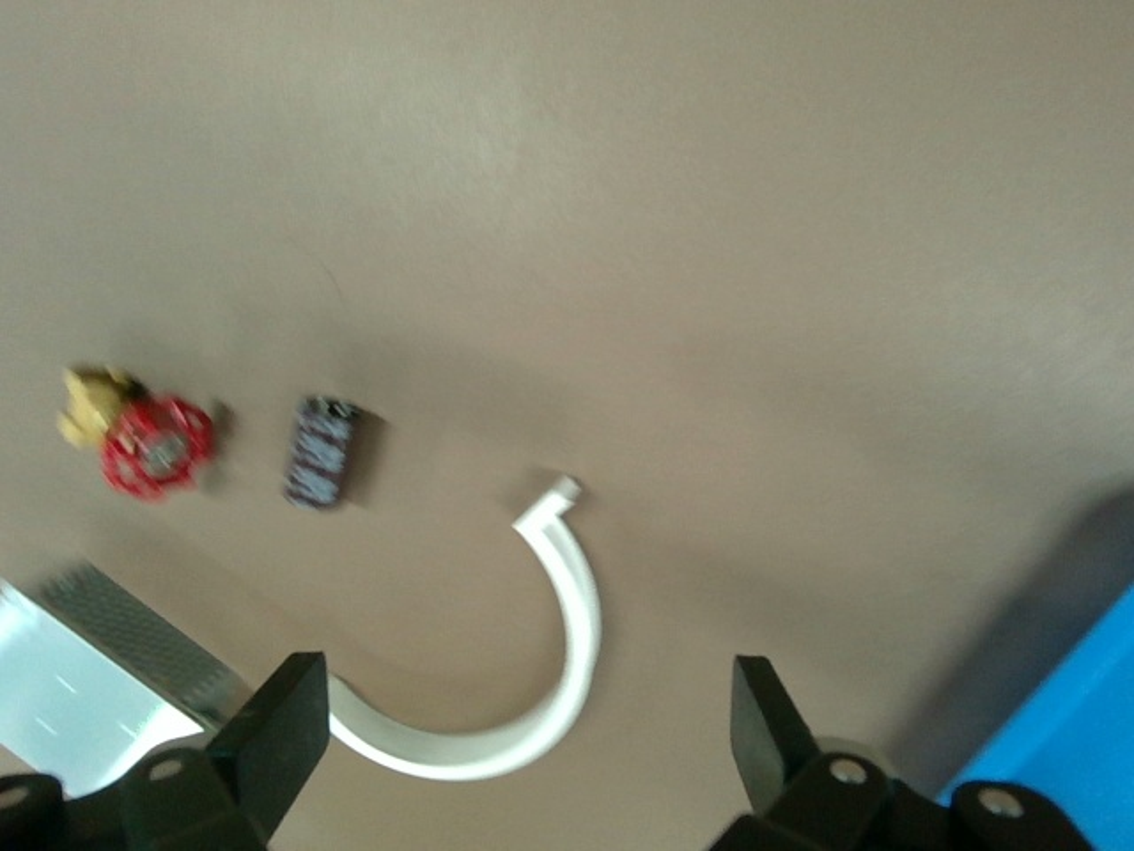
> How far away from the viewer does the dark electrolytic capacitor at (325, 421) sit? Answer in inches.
Approx. 11.9 inches
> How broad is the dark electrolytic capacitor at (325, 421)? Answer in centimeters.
Approx. 2.5 centimeters
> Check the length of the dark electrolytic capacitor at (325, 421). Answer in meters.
Approx. 0.050 meters
